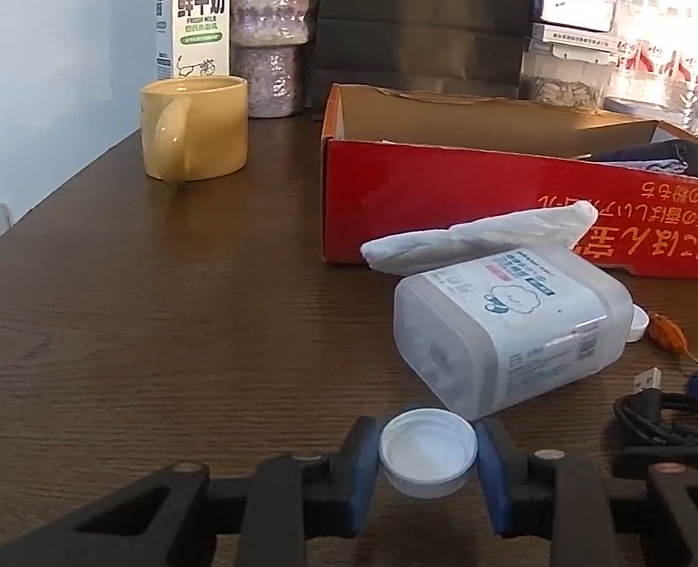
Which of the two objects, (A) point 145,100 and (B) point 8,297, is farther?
(A) point 145,100

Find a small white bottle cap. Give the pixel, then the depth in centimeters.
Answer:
(429, 452), 13.2 centimeters

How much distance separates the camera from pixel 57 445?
0.19m

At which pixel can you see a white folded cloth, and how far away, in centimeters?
(477, 240), 24.2 centimeters

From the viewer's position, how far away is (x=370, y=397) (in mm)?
221

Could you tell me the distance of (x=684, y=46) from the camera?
0.67 metres

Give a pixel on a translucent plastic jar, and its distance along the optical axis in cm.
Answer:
[507, 328], 19.1 cm

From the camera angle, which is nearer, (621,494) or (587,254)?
(621,494)

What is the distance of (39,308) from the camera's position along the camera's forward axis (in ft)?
0.90

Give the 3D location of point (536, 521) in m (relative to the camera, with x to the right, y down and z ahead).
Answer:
(0.035, 0.046, 0.096)

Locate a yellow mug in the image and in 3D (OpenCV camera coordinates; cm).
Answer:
[194,135], at (-12.8, -11.9, 42.8)

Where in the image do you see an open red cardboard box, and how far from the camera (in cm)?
(471,194), 28.8 cm

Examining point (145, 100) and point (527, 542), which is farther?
point (145, 100)

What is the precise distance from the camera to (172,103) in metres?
0.40

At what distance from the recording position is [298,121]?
658 millimetres

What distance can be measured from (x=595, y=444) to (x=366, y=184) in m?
0.17

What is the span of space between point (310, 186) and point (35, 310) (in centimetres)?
24.4

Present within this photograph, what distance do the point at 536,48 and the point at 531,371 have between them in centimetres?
55.4

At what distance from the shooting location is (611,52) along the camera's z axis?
60.1cm

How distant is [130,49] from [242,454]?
0.74 m

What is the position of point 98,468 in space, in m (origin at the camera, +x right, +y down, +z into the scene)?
(-0.094, 0.066, 0.181)

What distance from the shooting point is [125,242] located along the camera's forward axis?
0.34 m
